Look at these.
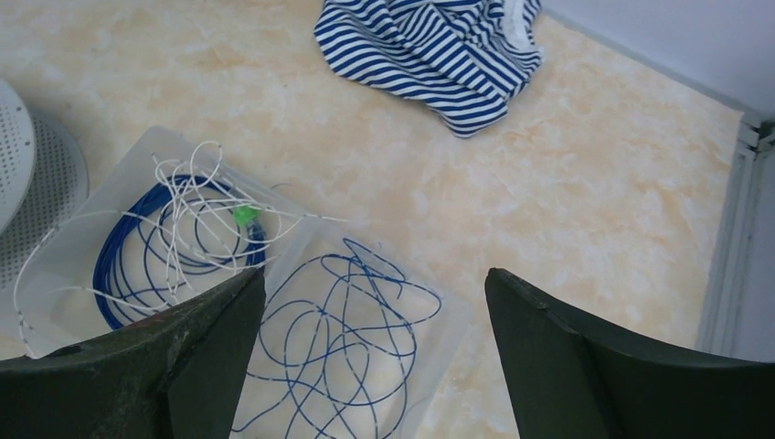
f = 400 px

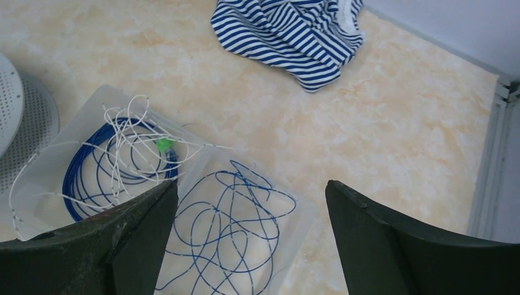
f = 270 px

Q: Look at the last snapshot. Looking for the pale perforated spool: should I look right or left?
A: Left.
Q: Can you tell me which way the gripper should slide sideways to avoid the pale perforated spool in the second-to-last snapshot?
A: Right.
